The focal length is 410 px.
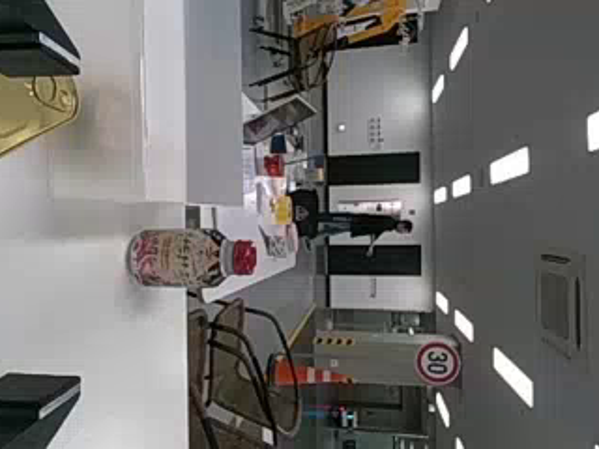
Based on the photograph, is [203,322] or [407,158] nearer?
[203,322]

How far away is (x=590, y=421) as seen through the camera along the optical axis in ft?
9.834

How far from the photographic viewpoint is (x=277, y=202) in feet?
5.285

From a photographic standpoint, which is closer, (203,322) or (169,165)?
(169,165)

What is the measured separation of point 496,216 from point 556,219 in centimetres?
131.0

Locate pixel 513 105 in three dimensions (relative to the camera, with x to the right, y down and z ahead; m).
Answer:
(2.245, -1.253, 4.375)

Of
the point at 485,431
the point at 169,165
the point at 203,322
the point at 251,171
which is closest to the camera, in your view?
the point at 169,165

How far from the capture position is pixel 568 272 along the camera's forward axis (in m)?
3.312

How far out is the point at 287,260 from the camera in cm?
176.8

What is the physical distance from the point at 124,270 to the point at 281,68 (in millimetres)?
4661

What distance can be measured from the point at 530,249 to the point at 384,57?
4687mm

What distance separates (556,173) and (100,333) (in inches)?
155.47

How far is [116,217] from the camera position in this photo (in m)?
0.412

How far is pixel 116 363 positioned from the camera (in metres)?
0.407

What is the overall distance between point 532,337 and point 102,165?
440.7 centimetres

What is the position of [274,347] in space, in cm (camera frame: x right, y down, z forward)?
(-29.4, 138.9, 459.4)

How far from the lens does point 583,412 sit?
3.083 metres

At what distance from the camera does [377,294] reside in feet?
24.368

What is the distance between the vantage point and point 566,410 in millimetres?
3310

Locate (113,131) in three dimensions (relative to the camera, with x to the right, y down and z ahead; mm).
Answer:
(-148, -74, 314)

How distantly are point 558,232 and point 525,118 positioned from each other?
1298 mm

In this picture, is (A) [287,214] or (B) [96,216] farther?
(A) [287,214]

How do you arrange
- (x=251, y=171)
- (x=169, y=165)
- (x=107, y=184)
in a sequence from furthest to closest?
1. (x=251, y=171)
2. (x=169, y=165)
3. (x=107, y=184)
